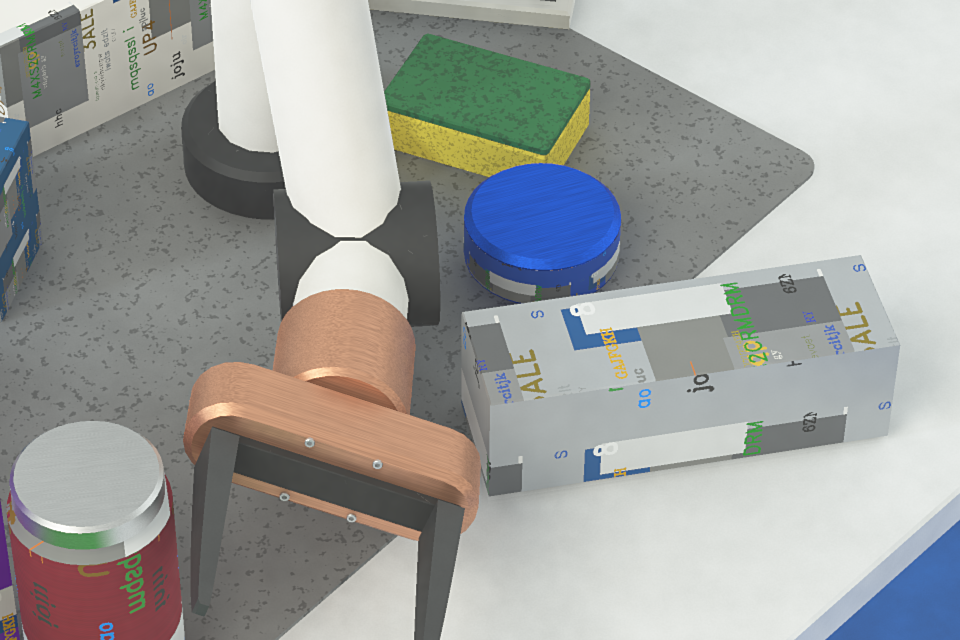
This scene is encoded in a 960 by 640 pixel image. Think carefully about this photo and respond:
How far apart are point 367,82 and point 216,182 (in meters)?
0.191

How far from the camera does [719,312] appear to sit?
5.420ft

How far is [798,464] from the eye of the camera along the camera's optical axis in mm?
1672

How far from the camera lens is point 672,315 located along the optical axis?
64.97 inches

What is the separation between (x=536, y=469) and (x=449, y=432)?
9.5 centimetres

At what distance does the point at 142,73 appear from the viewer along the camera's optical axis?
6.079ft

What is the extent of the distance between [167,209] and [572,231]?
0.761 feet

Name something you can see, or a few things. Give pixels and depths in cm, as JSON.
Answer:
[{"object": "can", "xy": [541, 233], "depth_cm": 174.1}, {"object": "jar", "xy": [94, 537], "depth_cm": 146.0}]

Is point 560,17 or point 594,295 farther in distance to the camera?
point 560,17

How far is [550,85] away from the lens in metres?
1.831

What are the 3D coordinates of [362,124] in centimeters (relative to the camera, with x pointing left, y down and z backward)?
(5.9, -9.8, -162.5)

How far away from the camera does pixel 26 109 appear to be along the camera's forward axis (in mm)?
1809

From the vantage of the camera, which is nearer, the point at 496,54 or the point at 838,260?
the point at 838,260

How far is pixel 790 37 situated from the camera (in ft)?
6.302

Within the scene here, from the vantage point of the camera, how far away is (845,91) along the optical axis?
74.25 inches

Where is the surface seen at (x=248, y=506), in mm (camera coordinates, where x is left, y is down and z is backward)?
(117, 94, -1645)

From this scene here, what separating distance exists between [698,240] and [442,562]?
0.350 meters

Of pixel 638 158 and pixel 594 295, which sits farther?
pixel 638 158
